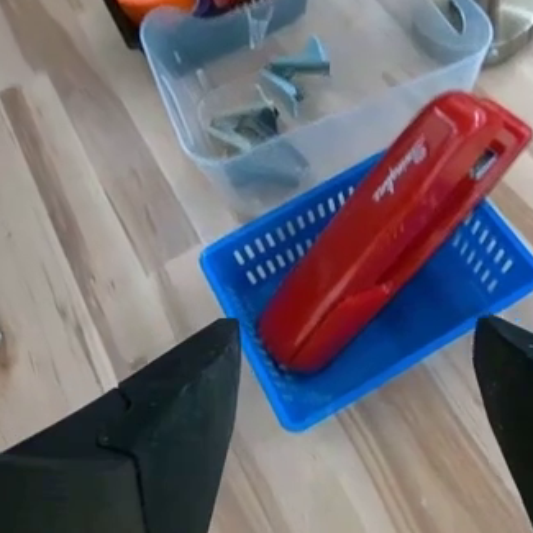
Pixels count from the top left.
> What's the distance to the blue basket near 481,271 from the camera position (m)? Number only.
0.313
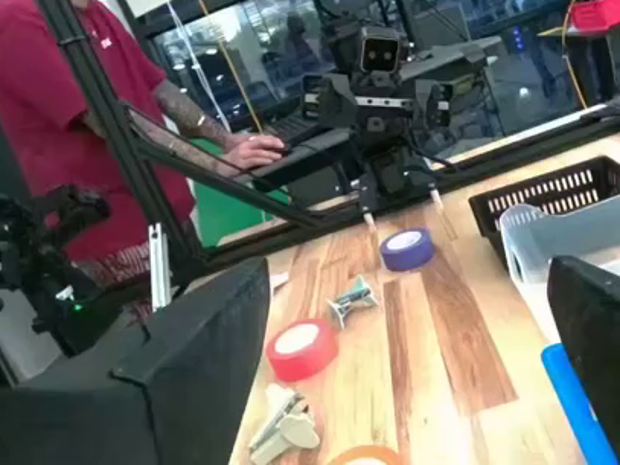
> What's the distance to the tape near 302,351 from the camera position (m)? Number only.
0.445
